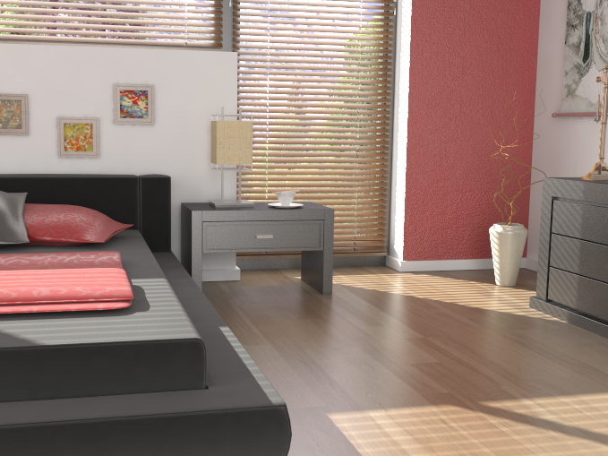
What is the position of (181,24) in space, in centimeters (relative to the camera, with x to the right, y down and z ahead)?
(-66, -110, 428)

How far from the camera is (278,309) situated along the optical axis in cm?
358

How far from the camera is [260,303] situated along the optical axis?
12.1 feet

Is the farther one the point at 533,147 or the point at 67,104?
the point at 533,147

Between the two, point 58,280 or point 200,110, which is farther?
point 200,110

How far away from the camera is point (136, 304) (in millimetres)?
2229

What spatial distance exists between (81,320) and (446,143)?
3008 millimetres

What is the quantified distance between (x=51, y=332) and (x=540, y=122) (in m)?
3.52

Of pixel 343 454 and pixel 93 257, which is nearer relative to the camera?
pixel 343 454

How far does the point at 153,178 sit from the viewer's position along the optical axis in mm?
3882

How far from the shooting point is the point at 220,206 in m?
3.87

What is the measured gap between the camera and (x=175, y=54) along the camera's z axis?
4021 millimetres

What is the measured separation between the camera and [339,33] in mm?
4591

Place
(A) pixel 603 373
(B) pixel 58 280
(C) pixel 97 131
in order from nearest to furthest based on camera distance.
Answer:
(B) pixel 58 280, (A) pixel 603 373, (C) pixel 97 131

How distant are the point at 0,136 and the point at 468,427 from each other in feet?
8.95

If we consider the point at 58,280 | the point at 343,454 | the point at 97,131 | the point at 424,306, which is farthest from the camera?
the point at 97,131

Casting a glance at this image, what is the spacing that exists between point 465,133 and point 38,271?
9.50 ft

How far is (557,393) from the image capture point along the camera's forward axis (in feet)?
8.22

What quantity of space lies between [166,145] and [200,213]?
1.81ft

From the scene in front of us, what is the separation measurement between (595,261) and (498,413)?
1.23 m

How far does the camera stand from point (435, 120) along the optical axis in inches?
180

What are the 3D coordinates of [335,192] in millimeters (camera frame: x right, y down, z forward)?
(181, -208, 4633)

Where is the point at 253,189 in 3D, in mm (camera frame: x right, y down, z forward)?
(-286, -219, 4517)
